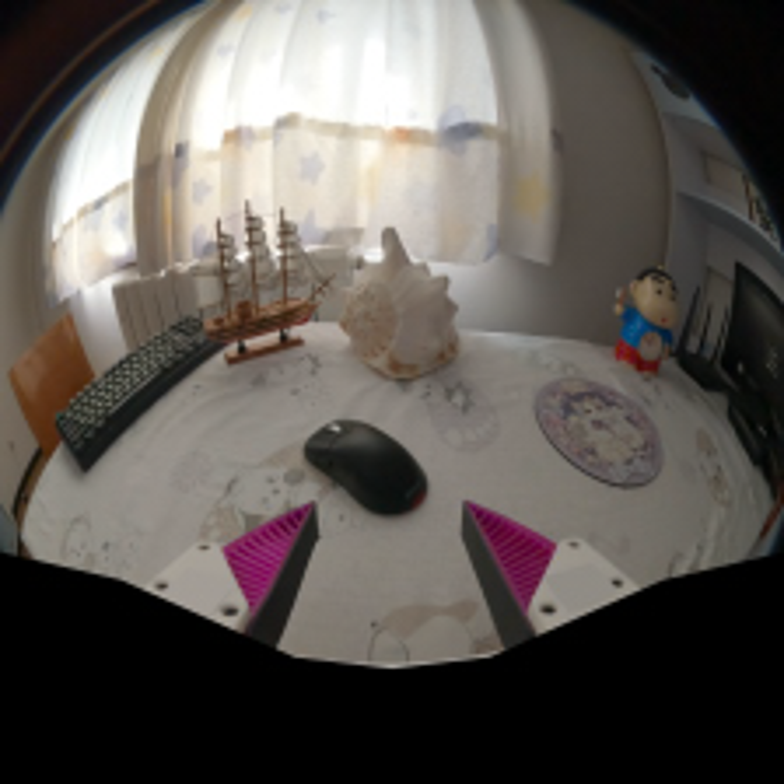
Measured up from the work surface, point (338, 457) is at 24 mm.
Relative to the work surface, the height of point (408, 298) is 102 mm.
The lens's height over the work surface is 227 mm.
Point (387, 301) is 92 mm above the work surface.
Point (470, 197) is 252 mm above the work surface.
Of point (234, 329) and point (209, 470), point (209, 470) is lower.
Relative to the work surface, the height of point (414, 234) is 155 mm.
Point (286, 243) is 166 mm above the work surface.
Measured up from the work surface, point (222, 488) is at 0 mm.
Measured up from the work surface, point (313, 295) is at 75 mm.
